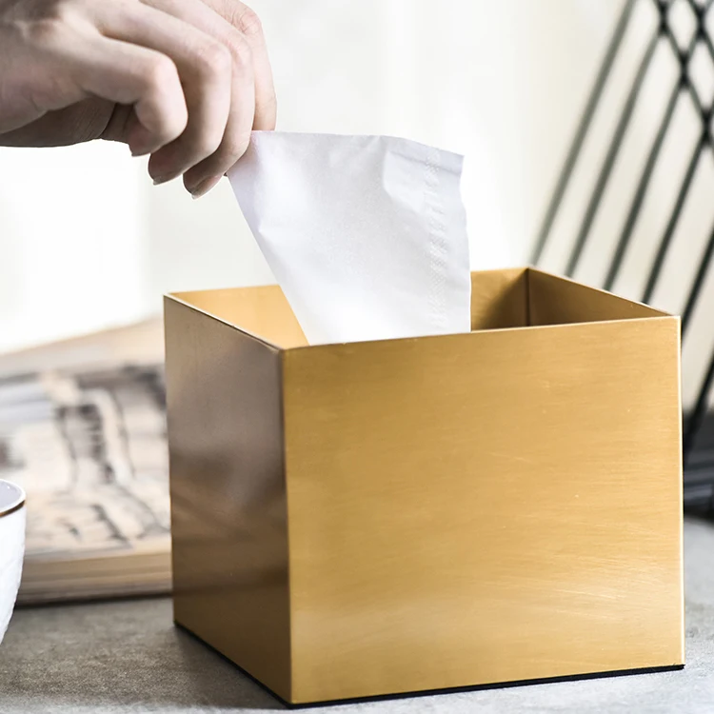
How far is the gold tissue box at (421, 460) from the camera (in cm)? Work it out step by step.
Opposite edges: (170, 486), (682, 486)
Real span ≈ 17.6 cm
Span in pixels = 682 − 170 = 512 px
Focal length ≈ 3160 px
Distance from the camera = focal length × real span / span in pixels = 3160 × 17.6 / 512 = 108.6 cm
